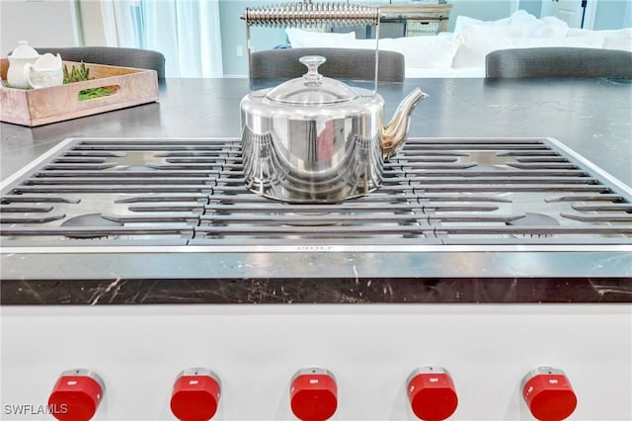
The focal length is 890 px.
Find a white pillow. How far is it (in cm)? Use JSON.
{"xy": [560, 42], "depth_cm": 401.1}
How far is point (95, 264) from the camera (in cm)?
127.5
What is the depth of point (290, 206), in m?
1.427
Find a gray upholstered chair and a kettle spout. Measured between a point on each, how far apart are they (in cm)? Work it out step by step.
Gray upholstered chair: at (332, 65), depth ≈ 266.8 cm
Kettle spout: at (399, 125), depth ≈ 153.6 cm
Difference in the image plane ≈ 30.2 cm
Depth difference = 266.8 - 153.6 = 113.2 cm
Distance = √(difference in the image plane² + depth difference²) = √(30.2² + 113.2²) = 117.2 cm
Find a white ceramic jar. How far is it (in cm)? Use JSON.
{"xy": [20, 64], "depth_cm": 196.4}
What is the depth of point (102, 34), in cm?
493.9
